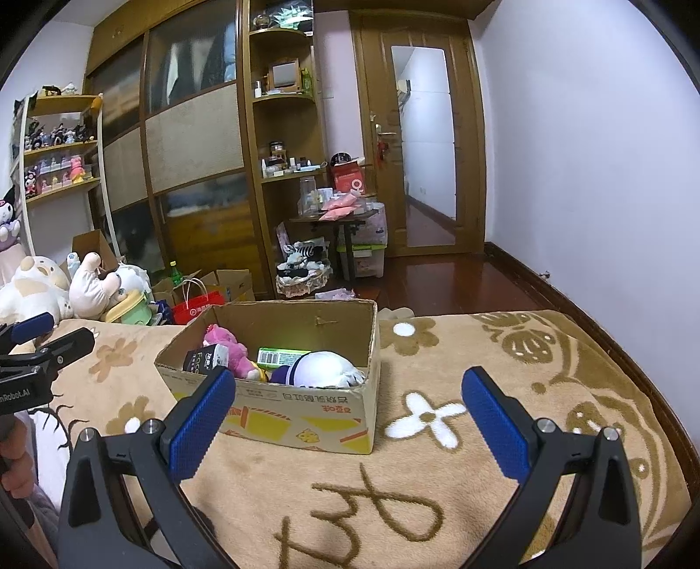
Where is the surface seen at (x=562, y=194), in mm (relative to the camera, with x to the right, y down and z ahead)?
(1109, -496, 1009)

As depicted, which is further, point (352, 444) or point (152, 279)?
point (152, 279)

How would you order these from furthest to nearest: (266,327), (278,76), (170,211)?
(170,211) → (278,76) → (266,327)

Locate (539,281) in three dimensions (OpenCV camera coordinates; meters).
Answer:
(1.133, -0.053, 1.317)

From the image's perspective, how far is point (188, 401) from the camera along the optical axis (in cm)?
7.5

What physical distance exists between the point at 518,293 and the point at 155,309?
75.95 inches

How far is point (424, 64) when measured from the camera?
1397mm

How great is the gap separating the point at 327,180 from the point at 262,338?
1.34 m

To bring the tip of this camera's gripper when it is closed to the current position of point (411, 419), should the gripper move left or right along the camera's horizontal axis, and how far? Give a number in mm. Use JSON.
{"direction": "right", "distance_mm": 71}

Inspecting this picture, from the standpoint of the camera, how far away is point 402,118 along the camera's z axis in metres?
1.63

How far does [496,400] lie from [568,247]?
1.47 metres

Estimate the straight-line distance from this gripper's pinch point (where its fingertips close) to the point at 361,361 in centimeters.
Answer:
24.7

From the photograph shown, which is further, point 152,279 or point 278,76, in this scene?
point 152,279

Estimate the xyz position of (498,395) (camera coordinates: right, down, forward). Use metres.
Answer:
(0.052, 0.036, 0.079)

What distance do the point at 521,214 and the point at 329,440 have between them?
179.1cm

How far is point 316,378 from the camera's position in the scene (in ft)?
0.72

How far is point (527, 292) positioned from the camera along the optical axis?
1407 mm

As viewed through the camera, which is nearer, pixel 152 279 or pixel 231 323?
pixel 231 323

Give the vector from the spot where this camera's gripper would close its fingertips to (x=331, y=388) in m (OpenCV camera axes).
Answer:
(-0.014, 0.041, 0.075)

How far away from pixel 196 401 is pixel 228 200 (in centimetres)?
151.3

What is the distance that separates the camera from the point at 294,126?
4.339ft

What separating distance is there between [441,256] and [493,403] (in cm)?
209.6

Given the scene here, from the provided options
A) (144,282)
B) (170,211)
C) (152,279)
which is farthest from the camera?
(152,279)

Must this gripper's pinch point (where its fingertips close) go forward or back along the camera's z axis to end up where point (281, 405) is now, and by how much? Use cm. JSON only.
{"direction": "forward", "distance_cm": 9.5}

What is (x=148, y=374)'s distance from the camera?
380mm

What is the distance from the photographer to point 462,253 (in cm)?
202.7

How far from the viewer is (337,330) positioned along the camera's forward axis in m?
0.35
